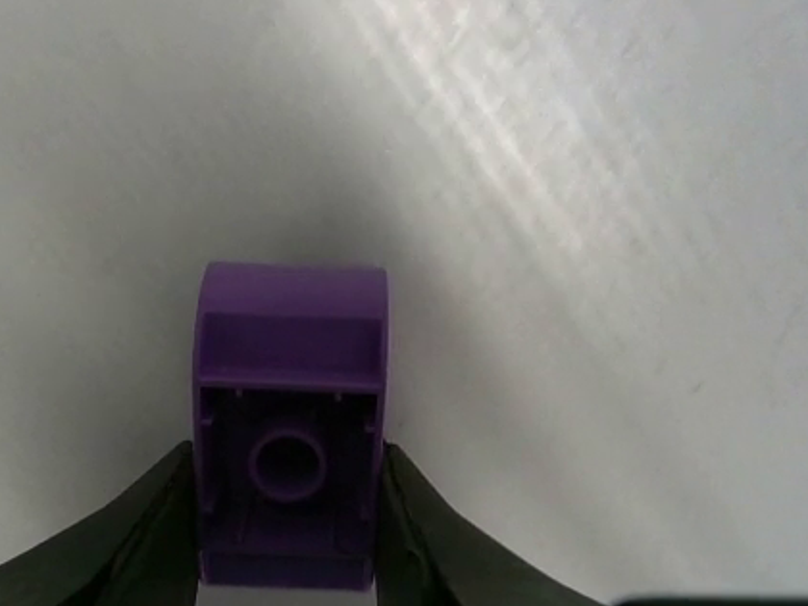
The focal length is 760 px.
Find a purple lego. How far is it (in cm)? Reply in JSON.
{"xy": [293, 337], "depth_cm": 12.1}
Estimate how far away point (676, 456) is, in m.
0.15
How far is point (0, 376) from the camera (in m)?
0.15
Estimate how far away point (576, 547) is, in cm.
15.8
